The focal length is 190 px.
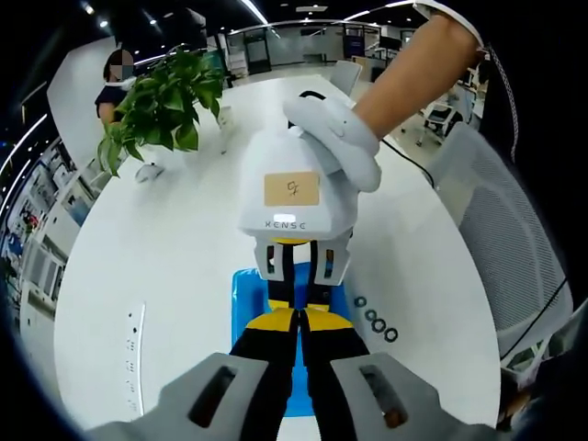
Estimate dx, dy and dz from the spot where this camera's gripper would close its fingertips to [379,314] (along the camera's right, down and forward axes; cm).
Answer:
(10.1, 6.0, 9.6)

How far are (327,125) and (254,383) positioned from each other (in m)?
0.10

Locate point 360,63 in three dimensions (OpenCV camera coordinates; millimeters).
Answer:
(1599, -4046, 3564)

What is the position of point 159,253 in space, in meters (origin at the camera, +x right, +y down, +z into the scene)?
(-0.269, 0.061, 0.303)

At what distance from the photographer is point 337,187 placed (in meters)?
0.09

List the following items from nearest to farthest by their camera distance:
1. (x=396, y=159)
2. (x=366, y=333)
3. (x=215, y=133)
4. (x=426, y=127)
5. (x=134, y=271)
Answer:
1. (x=366, y=333)
2. (x=134, y=271)
3. (x=396, y=159)
4. (x=215, y=133)
5. (x=426, y=127)

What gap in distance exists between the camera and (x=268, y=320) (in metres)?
0.09

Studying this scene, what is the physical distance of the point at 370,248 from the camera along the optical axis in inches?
10.78

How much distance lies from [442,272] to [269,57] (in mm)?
6721

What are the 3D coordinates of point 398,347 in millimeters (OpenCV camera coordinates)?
(124, 156, 179)

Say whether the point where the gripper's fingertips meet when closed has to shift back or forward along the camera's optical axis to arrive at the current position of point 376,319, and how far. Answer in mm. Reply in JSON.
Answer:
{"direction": "forward", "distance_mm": 93}

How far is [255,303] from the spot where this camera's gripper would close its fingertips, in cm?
14.1

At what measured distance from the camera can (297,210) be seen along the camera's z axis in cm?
8.7

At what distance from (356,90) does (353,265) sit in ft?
13.41

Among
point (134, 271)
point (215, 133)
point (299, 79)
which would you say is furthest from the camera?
point (299, 79)

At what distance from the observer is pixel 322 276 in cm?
16.5

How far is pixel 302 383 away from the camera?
0.17 metres

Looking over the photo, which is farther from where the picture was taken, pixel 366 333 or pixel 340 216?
pixel 366 333

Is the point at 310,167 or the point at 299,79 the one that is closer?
the point at 310,167

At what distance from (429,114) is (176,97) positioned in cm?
209.9

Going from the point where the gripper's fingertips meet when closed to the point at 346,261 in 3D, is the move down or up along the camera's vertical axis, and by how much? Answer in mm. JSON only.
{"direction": "up", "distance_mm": 25}

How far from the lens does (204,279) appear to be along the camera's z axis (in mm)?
265

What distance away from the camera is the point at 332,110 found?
0.07 metres

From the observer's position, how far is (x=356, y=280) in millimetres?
246

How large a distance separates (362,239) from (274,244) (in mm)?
167

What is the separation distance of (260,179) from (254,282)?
175 mm

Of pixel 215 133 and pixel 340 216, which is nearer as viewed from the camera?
pixel 340 216
